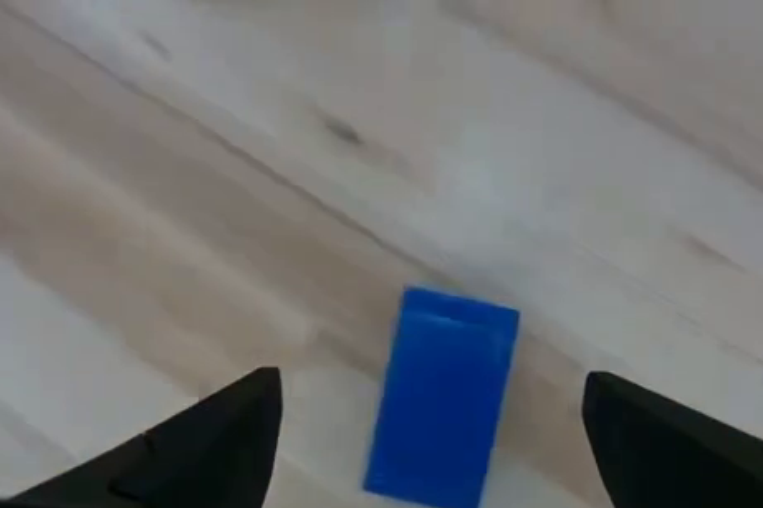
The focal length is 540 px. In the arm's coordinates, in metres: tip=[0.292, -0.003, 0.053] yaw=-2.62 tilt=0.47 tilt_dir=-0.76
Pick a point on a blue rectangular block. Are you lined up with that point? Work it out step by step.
Blue rectangular block: at (455, 331)
Where the gripper would land: (446, 378)
Offset right in the image ≈ 0.003 m
Offset up in the image ≈ 0.015 m
Image right, in the arm's axes = (cos(yaw), sin(yaw)) = (cos(-2.62), sin(-2.62)) = (-0.867, -0.498)
Image up, in the arm's axes = (-sin(yaw), cos(yaw)) = (0.498, -0.867)
Move = offset right × image right + offset up × image up = 0.003 × (-0.867, -0.498) + 0.015 × (0.498, -0.867) = (0.005, -0.014) m
New position = tip + move = (0.292, -0.003) + (0.005, -0.014) = (0.297, -0.017) m
Distance to move = √(0.005² + (-0.014)²) = 0.015 m
Lined up (within 0.02 m)? 0.015 < 0.02, so yes
